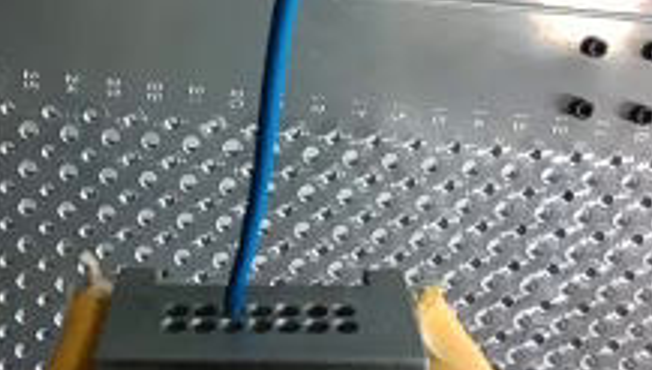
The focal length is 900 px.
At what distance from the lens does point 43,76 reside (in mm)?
426

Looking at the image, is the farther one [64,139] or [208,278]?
[208,278]

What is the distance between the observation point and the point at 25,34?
419mm

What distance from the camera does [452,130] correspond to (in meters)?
0.452

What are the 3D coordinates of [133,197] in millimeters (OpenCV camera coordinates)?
(-97, 6, 450)

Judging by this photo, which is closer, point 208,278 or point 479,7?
point 479,7

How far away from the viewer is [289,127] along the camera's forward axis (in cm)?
44.4

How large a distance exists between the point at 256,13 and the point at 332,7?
0.117 feet

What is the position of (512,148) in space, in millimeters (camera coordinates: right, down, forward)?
(92, -18, 458)

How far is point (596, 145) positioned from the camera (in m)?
0.462

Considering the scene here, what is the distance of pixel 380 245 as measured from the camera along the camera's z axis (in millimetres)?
468

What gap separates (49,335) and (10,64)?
0.472 ft

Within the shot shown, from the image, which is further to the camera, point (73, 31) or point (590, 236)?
point (590, 236)

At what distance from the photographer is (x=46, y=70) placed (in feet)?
1.395

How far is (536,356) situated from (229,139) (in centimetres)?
20.2

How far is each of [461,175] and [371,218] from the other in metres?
0.049

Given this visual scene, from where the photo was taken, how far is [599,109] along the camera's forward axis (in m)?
0.456
